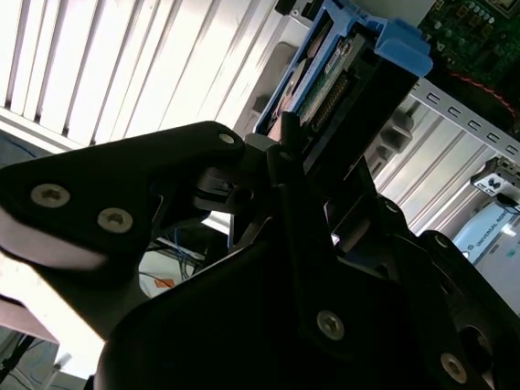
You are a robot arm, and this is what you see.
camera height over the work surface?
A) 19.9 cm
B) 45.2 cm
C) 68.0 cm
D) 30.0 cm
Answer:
B
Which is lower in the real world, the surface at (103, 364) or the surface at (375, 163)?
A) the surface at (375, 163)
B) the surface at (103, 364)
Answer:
A
